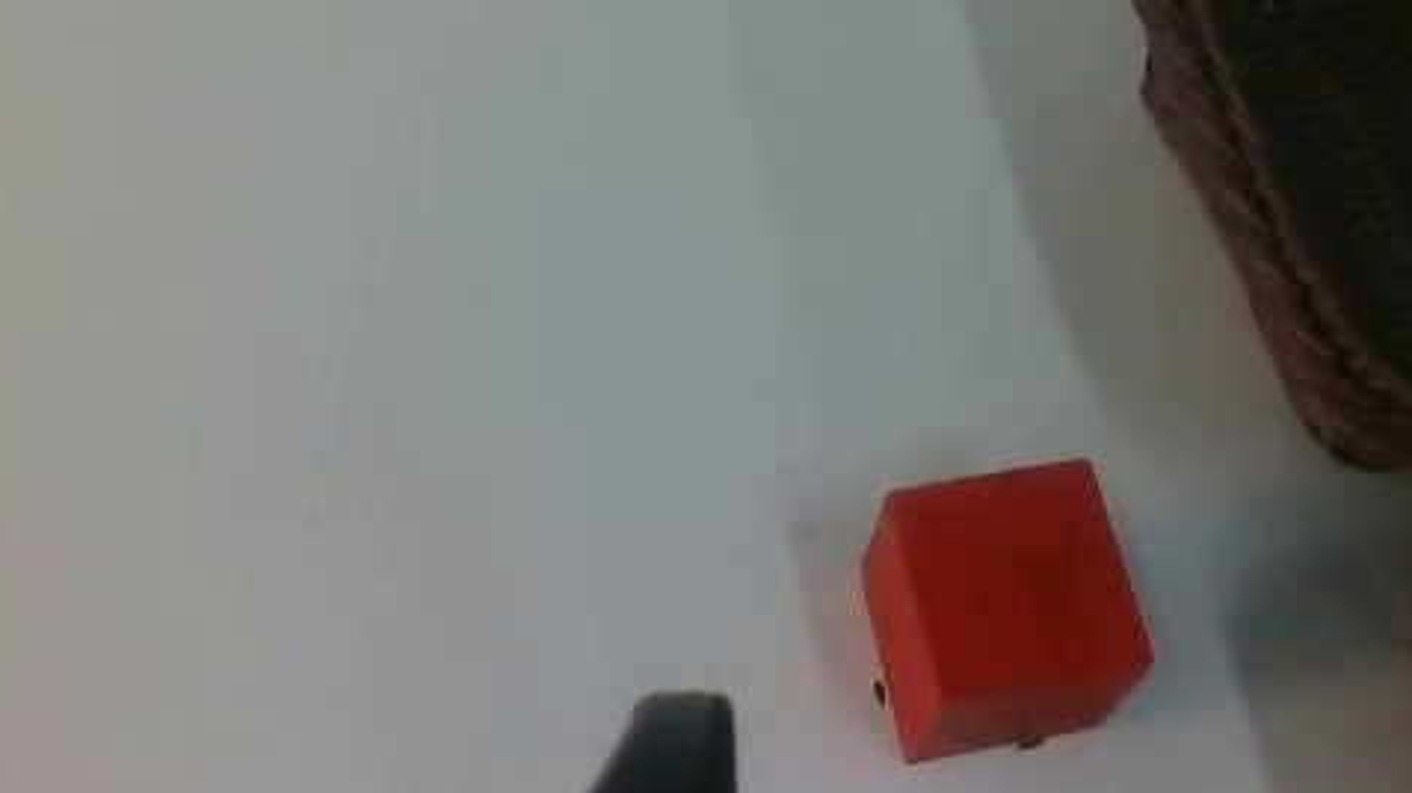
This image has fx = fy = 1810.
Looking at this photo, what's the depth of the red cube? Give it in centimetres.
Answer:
39.1 centimetres.
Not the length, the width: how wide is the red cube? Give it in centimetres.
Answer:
6.4 centimetres.
